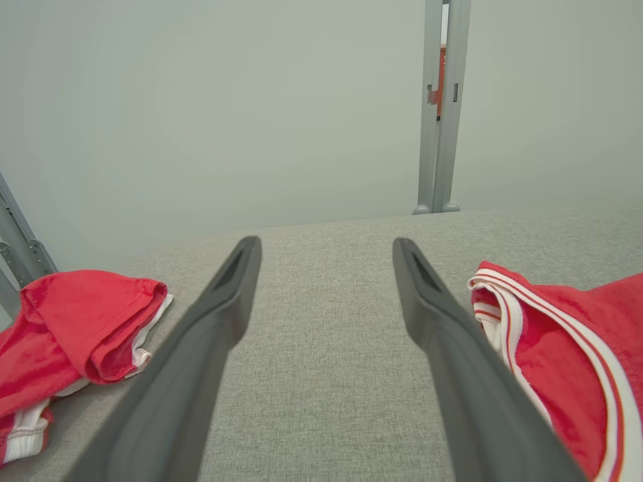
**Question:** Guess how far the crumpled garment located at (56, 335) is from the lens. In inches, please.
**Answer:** ~10.1 in.

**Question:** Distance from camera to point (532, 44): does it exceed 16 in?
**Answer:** Yes.

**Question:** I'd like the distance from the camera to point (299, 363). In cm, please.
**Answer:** ~25.3 cm.

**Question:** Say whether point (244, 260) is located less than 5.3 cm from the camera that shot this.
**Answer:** No.

